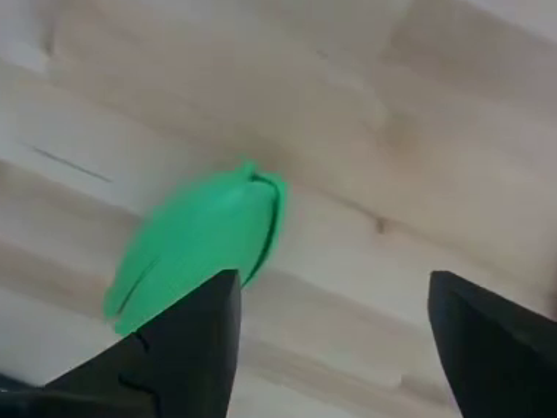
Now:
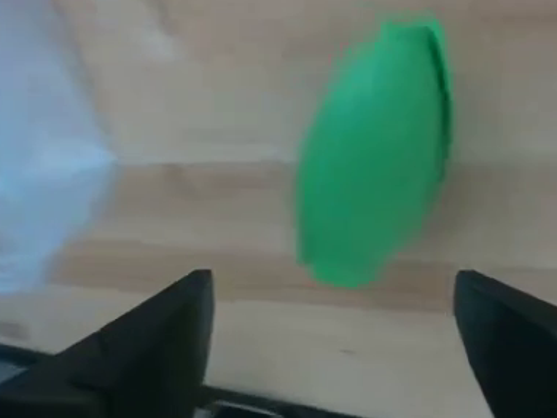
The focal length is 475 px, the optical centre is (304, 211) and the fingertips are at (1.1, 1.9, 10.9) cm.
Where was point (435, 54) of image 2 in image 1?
[274, 210]
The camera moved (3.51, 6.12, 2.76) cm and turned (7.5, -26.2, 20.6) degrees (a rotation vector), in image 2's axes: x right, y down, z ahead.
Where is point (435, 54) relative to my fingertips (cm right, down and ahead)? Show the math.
In image 1: (274, 210)
Lens distortion: small
With the camera's turn undone = (274, 210) rotated by (-7.5, 26.2, -20.6) degrees = (511, 245)
Shift in y = 245 - 54 = 191 px
Pixels from centre = 245 - 211 = 34 px
Depth = (focal length · move down - pixels from centre · move ahead) / shift = (475 · 6.12 - 34 · 2.76) / 191 = (2907 - 93.84) / 191 = 2813.16 / 191 = 14.7 cm
Right of the camera = (x - centre x) · depth / focal length = (435 - 304) · 14.7 / 475 = 4.1 cm
Down from the camera = (y - centre y) · depth / focal length = (54 - 211) · 14.7 / 475 = -4.9 cm
From the fingertips = (right, down, depth) - fingertips = (4.1, -4.9, 14.7) - (1.1, 1.9, 10.9) = (3.0, -6.8, 3.8) cm
Between the fingers? no
